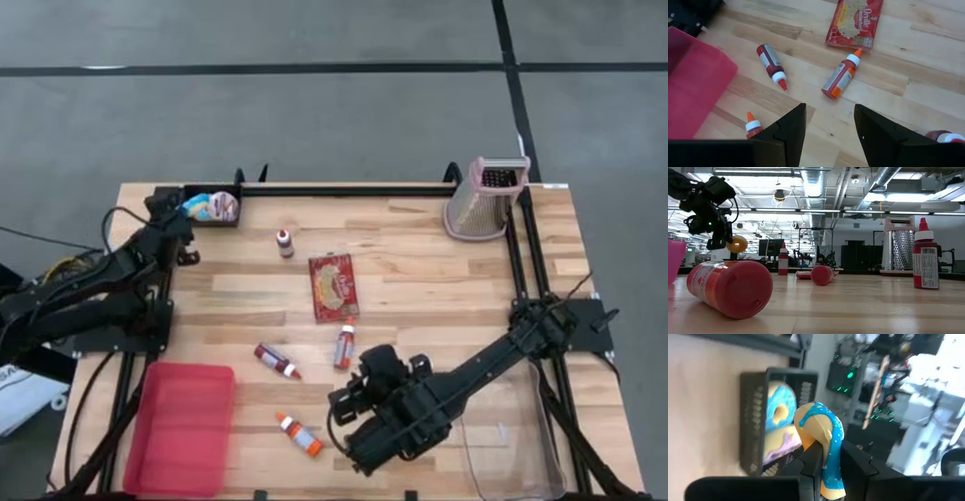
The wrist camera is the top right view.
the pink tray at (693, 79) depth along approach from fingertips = 27 cm
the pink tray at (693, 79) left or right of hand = left
